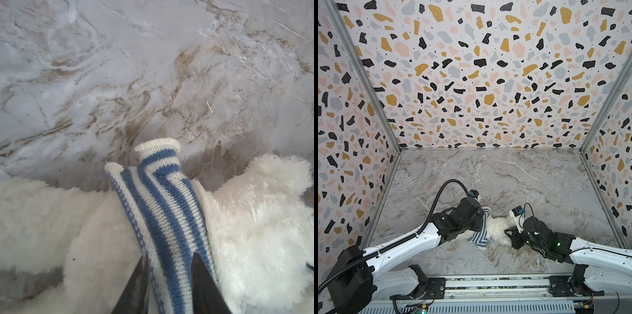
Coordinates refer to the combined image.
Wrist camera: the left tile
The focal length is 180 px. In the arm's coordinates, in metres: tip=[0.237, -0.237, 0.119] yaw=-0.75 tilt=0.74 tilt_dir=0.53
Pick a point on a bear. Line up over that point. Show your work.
Bear: at (261, 217)
Where the gripper would land: (162, 259)
Error right in the picture ≈ 0.076 m
Error up in the picture ≈ 0.022 m
Picture right, in the arm's axes = (cos(yaw), sin(yaw)) = (cos(-0.75), sin(-0.75)) = (0.732, -0.682)
Picture up, in the arm's axes = (-sin(yaw), cos(yaw)) = (0.682, 0.732)
Move = error right · picture right + error up · picture up = 0.076 · (0.732, -0.682) + 0.022 · (0.682, 0.732) = (0.071, -0.036) m
Goal = tip + move = (0.237, -0.237) + (0.071, -0.036) = (0.308, -0.273) m
Distance to move = √(0.071² + (-0.036)²) = 0.080 m
Lined up before the move (within 0.02 m)? 0.080 ≥ 0.02, so no
